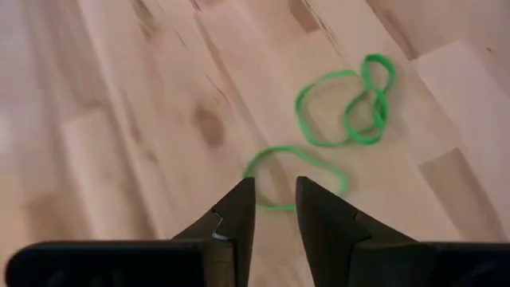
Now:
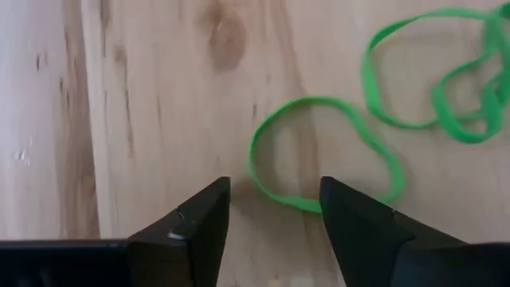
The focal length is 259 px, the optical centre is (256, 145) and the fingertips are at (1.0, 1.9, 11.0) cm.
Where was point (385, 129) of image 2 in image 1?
[323, 152]
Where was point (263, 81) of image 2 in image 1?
[241, 148]
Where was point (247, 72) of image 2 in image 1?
[230, 145]
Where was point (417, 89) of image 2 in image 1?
[333, 121]
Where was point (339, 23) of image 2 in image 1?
[275, 96]
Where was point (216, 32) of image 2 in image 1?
[205, 125]
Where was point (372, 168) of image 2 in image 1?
[323, 177]
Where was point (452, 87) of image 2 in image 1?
[356, 111]
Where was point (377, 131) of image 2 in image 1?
[318, 155]
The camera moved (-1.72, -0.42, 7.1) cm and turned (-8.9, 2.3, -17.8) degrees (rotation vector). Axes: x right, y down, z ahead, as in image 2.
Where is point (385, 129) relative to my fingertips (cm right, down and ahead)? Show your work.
Same point in image 1: (323, 152)
Lens distortion: small
Corrected for the turn = (323, 152) rotated by (8.9, -2.3, 17.8) degrees = (313, 131)
Disparity in x = 313 − 385 = -72 px
Pixels from centre = 313 − 256 = 57 px
Depth = (focal length × move right − pixels from centre × move ahead) ÷ disparity = (259 × (-1.72) − 57 × 7.1) ÷ (-72) = (-445.48 − 404.7) ÷ (-72) = -850.18 ÷ (-72) = 11.8 cm
Right of the camera = (x − centre x) × depth ÷ focal length = (385 − 256) × 11.8 ÷ 259 = 5.9 cm
Down from the camera = (y − centre y) × depth ÷ focal length = (129 − 145) × 11.8 ÷ 259 = -0.7 cm
From the fingertips = (right, down, depth) − fingertips = (5.9, -0.7, 11.8) − (1.0, 1.9, 11.0) = (4.9, -2.6, 0.8) cm
Is that point where the fingertips would close? no
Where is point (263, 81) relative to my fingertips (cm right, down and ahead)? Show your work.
Same point in image 1: (241, 148)
Lens distortion: small
Corrected for the turn = (241, 148) rotated by (8.9, -2.3, 17.8) degrees = (237, 102)
Disparity in x = 237 − 263 = -26 px
Pixels from centre = 237 − 256 = -19 px
Depth = (focal length × move right − pixels from centre × move ahead) ÷ disparity = (259 × (-1.72) − (-19) × 7.1) ÷ (-26) = (-445.48 − (-134.9)) ÷ (-26) = -310.58 ÷ (-26) = 11.9 cm
Right of the camera = (x − centre x) × depth ÷ focal length = (263 − 256) × 11.9 ÷ 259 = 0.3 cm
Down from the camera = (y − centre y) × depth ÷ focal length = (81 − 145) × 11.9 ÷ 259 = -2.9 cm
From the fingertips = (right, down, depth) − fingertips = (0.3, -2.9, 11.9) − (1.0, 1.9, 11.0) = (-0.7, -4.8, 0.9) cm
Is that point where the fingertips would close? no
